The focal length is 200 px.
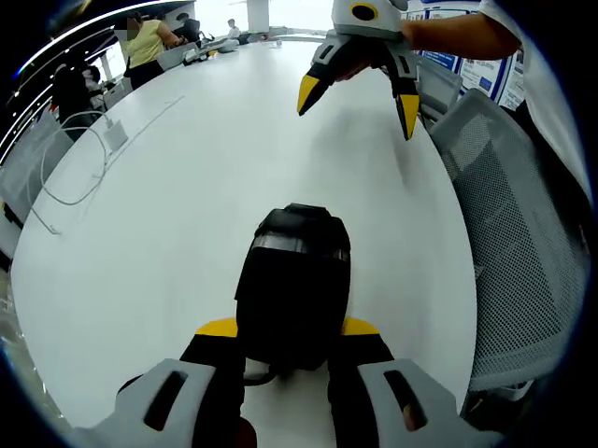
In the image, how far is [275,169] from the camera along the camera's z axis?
0.728ft

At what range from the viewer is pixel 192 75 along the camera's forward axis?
1.742 ft

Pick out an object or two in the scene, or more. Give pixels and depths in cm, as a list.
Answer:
- tape measure [291, 288]: 6.8 cm

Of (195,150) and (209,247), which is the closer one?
(209,247)

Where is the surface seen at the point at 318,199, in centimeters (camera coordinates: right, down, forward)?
(2.5, -2.6, 20.0)

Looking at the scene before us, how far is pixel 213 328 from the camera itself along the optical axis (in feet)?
0.272

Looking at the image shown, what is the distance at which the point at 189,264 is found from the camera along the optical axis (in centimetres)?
16.0

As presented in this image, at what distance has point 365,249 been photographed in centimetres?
17.3

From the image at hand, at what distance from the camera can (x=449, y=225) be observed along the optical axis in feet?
0.619

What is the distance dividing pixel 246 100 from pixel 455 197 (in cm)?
41.1

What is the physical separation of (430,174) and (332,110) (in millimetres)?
202

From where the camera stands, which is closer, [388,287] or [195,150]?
[388,287]

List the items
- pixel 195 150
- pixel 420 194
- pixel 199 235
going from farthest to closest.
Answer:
1. pixel 195 150
2. pixel 420 194
3. pixel 199 235

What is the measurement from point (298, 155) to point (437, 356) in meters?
0.275

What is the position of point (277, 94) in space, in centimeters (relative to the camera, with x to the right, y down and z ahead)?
(-3.5, -27.3, 34.8)

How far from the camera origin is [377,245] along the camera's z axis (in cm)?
17.5

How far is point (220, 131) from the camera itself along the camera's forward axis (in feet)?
0.883

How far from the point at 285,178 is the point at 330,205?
0.059 meters
